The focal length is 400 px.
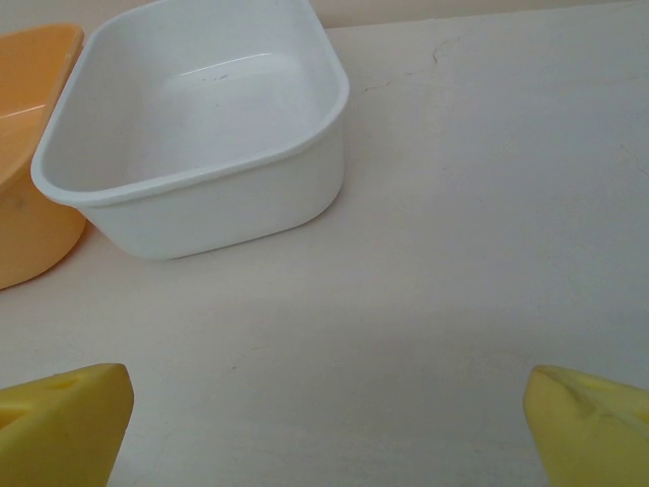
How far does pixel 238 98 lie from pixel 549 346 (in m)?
0.283

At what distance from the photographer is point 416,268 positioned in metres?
0.199

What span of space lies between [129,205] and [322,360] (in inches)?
4.34

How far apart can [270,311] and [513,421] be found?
0.113m

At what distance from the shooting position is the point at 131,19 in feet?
1.048

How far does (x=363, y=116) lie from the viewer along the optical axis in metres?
0.289

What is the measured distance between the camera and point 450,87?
296mm

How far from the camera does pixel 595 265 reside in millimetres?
185

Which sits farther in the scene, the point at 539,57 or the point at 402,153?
the point at 539,57

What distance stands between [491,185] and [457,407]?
0.128 meters

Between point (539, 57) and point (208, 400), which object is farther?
point (539, 57)

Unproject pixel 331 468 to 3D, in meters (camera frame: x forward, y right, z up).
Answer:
(0.149, 0.003, -0.084)

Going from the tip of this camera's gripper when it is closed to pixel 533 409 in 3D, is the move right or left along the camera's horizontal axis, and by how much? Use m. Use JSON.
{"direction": "right", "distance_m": 0.047}

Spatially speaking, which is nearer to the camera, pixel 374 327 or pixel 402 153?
pixel 374 327

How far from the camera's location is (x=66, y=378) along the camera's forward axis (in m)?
0.083

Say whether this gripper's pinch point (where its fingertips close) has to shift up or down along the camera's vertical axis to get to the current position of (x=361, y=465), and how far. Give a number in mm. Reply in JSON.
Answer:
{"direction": "down", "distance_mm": 49}

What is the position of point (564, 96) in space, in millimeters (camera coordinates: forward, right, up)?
(268, 164, 99)

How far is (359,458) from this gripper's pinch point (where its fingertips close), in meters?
0.074

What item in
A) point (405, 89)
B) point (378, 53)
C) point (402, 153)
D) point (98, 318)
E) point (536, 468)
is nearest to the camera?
point (536, 468)

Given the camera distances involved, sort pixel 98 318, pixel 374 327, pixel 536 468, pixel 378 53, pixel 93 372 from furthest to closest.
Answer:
pixel 378 53
pixel 98 318
pixel 374 327
pixel 536 468
pixel 93 372

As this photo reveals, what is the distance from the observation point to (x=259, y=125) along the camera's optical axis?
0.298 metres

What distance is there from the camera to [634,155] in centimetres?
22.4

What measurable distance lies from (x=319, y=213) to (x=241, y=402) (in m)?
0.105

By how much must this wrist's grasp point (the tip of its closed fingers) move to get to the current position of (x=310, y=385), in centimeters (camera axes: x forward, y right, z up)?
(7.6, -0.6, -2.7)

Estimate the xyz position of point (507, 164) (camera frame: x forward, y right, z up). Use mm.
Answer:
(235, 110, 47)

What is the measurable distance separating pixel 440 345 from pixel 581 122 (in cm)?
18.2

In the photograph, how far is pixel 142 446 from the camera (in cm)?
16.4
